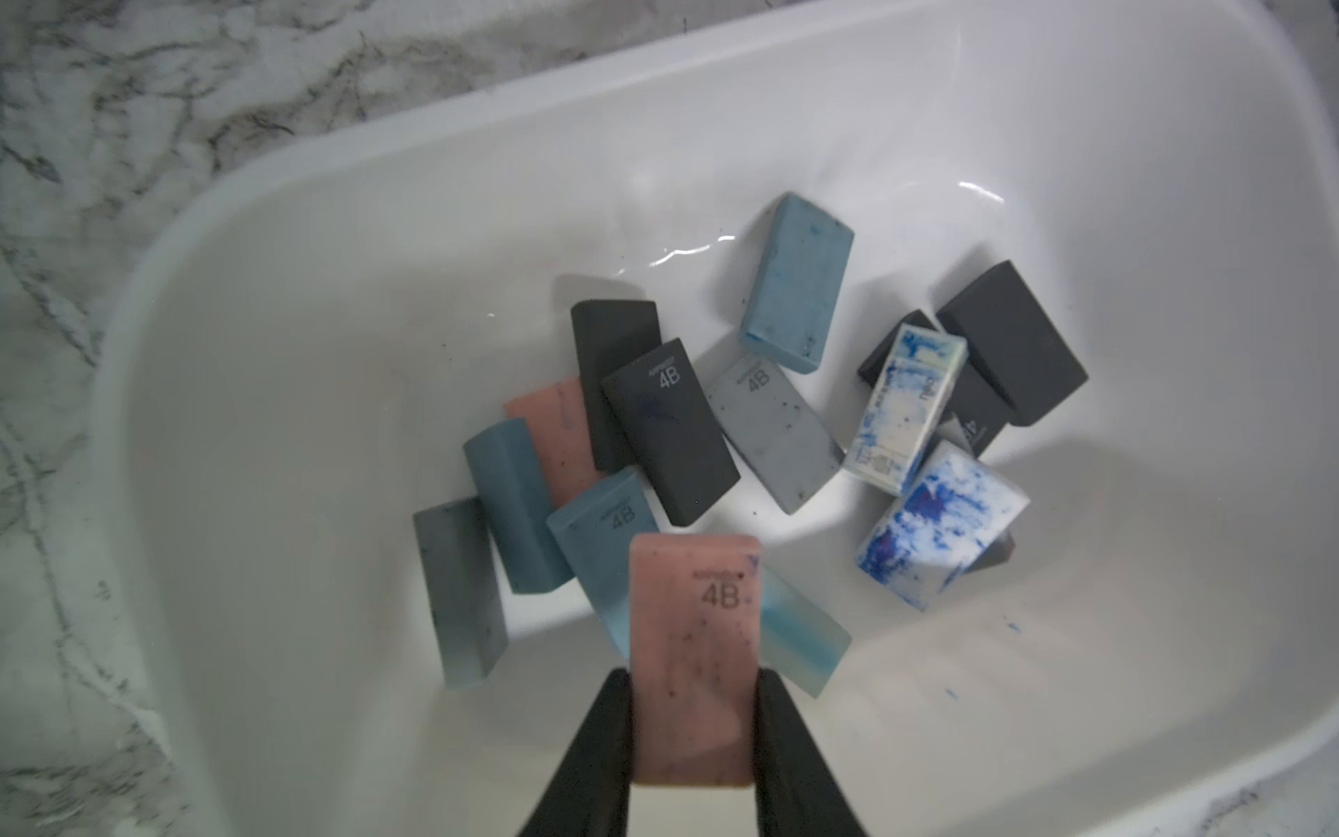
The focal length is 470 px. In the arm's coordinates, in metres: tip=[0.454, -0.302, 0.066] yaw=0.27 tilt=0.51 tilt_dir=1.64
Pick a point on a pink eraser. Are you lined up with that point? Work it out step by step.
Pink eraser: at (694, 597)
Going straight down, the gripper lands at: (684, 691)
Gap right in the image ≈ 0.001 m
Gap up in the image ≈ 0.022 m
Image right, in the arm's axes = (cos(yaw), sin(yaw)) = (cos(0.27), sin(0.27)) = (0.964, 0.267)
Image up, in the arm's axes = (-sin(yaw), cos(yaw)) = (-0.267, 0.964)
Move = gap right × image right + gap up × image up = 0.001 × (0.964, 0.267) + 0.022 × (-0.267, 0.964) = (-0.005, 0.021) m
Goal = tip + move = (0.454, -0.302) + (-0.005, 0.021) = (0.449, -0.281) m
Length of the move = √((-0.005)² + 0.021²) = 0.022 m
Lined up (within 0.02 m)? 0.022 ≥ 0.02, so no
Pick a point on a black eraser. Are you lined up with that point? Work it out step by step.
Black eraser: at (653, 390)
Going straight down, the gripper lands at: (684, 691)
Gap right in the image ≈ -0.005 m
Gap up in the image ≈ 0.061 m
Image right, in the arm's axes = (cos(yaw), sin(yaw)) = (cos(0.27), sin(0.27)) = (0.964, 0.267)
Image up, in the arm's axes = (-sin(yaw), cos(yaw)) = (-0.267, 0.964)
Move = gap right × image right + gap up × image up = -0.005 × (0.964, 0.267) + 0.061 × (-0.267, 0.964) = (-0.021, 0.057) m
Goal = tip + move = (0.454, -0.302) + (-0.021, 0.057) = (0.433, -0.245) m
Length of the move = √((-0.021)² + 0.057²) = 0.061 m
Lined up (within 0.02 m)? 0.061 ≥ 0.02, so no
